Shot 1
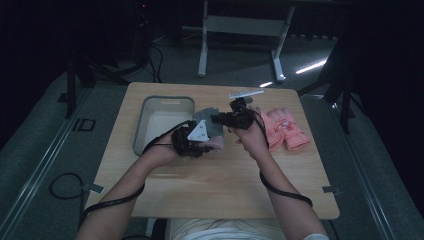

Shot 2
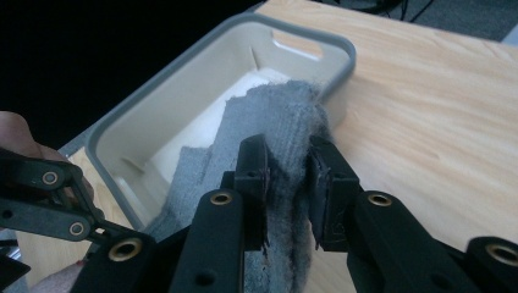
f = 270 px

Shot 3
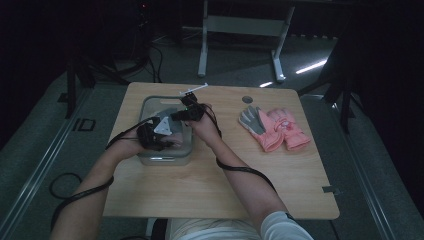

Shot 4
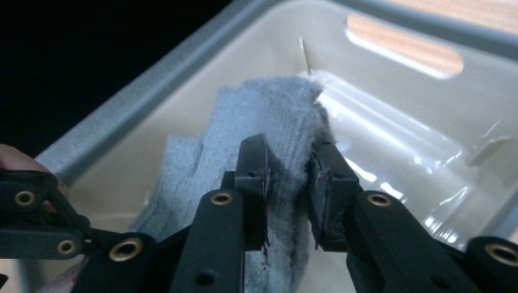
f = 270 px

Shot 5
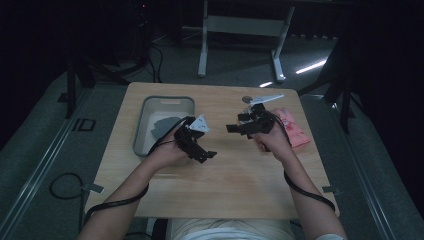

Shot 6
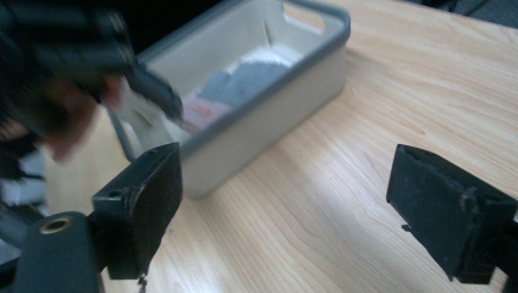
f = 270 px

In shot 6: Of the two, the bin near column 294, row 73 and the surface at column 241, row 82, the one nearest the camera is the bin near column 294, row 73.
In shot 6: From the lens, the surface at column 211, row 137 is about 239 millimetres away.
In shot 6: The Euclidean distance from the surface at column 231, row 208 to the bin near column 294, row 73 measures 150 millimetres.
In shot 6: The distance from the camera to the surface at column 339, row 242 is 231 millimetres.
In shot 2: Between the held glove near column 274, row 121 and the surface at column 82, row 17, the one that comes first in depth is the held glove near column 274, row 121.
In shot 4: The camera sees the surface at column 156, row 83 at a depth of 198 millimetres.
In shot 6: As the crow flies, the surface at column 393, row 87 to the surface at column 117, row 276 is 331 millimetres.
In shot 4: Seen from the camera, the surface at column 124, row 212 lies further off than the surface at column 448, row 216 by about 52 millimetres.
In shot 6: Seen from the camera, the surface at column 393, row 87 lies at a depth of 314 millimetres.
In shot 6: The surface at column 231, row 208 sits 281 millimetres from the camera.
